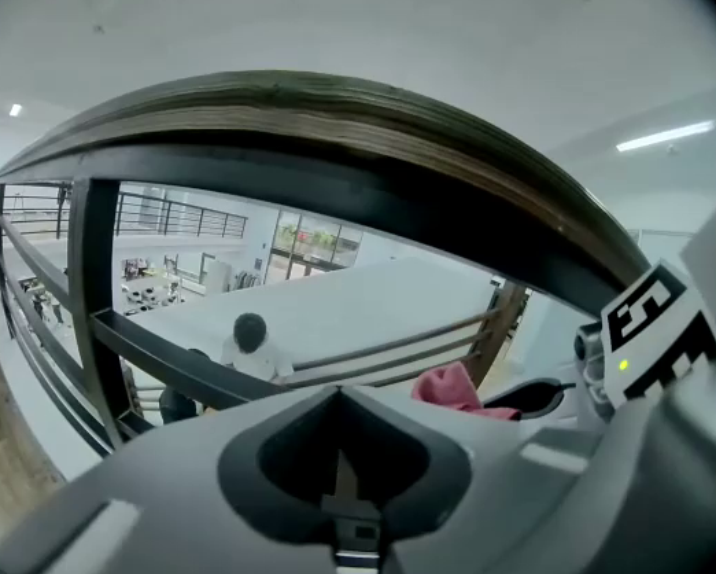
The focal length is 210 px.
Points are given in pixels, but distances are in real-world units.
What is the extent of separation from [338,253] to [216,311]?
5.697m

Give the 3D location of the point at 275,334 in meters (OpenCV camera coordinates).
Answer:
(-0.674, 0.390, 1.581)

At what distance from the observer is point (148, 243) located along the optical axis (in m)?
2.843

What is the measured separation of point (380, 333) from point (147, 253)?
472.8cm

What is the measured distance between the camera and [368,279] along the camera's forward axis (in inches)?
59.65

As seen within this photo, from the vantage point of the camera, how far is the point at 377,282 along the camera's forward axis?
4.978ft

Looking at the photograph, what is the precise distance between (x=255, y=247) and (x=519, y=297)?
7372 millimetres

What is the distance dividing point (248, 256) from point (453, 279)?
7.073 metres

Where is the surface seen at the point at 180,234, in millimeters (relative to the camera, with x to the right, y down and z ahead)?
(-4400, -1349, 4022)

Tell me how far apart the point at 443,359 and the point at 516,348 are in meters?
1.987

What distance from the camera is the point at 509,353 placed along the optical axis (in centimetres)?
267.0

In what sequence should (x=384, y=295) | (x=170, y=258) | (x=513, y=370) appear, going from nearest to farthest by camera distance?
(x=384, y=295) < (x=513, y=370) < (x=170, y=258)

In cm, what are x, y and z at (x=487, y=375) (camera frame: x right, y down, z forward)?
(141.5, 94.6, 197.8)

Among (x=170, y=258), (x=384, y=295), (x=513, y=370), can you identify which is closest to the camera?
(x=384, y=295)

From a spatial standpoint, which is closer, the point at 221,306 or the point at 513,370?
the point at 221,306

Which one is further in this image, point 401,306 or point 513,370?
point 513,370

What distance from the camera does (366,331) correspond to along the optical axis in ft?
5.133

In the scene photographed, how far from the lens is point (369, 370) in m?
1.594

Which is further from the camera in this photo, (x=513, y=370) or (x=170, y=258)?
(x=170, y=258)

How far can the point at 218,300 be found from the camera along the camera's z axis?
1.539 metres

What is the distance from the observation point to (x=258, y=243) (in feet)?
22.117

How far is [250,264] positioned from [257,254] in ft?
1.445

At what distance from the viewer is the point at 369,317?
1551 mm
